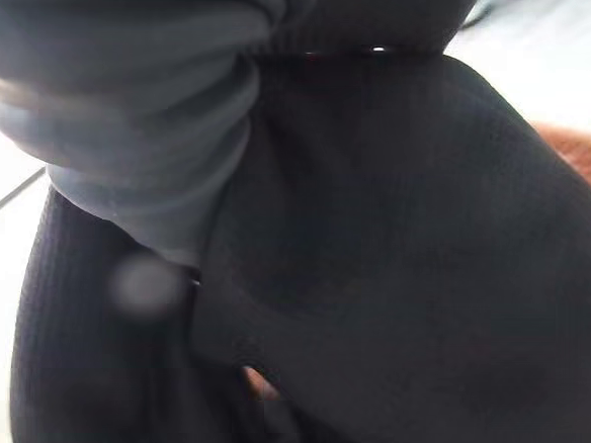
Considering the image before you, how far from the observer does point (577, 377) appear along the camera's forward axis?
77mm

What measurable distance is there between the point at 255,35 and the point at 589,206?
0.308 feet

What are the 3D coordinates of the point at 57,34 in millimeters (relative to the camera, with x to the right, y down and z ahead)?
(-27, -21, 35)

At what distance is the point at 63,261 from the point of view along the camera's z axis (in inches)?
2.63

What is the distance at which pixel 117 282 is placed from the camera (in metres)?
0.069

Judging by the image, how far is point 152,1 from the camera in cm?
3.6

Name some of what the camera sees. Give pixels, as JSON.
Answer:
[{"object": "dark cloth", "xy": [398, 243]}]

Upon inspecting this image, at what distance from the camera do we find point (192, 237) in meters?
0.063

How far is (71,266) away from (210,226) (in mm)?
33

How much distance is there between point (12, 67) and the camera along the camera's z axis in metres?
0.037

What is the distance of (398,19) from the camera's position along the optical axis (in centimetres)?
7.4

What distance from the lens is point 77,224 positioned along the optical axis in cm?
6.8

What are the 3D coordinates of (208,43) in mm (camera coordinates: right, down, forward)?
(-11, -23, 41)
